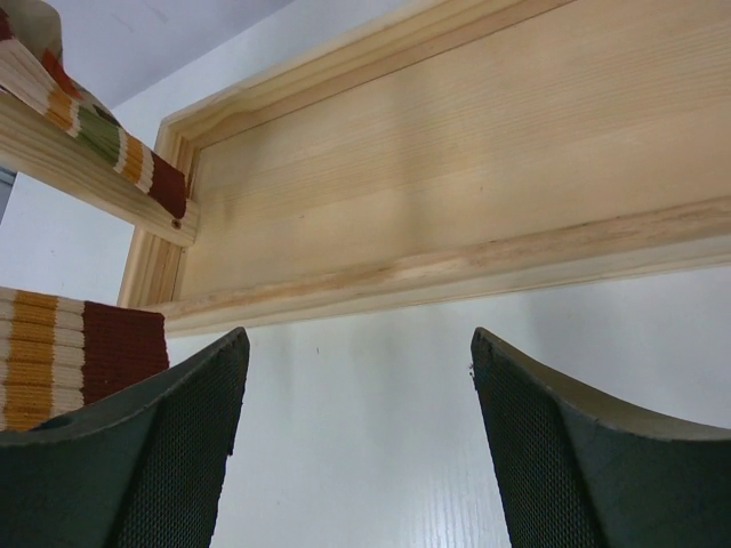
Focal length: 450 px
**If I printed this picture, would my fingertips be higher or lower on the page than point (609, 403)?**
higher

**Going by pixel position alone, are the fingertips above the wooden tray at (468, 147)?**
no

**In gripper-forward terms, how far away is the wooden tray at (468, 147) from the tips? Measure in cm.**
21.0cm

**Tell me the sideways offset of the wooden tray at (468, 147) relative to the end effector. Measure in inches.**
right 3.3in

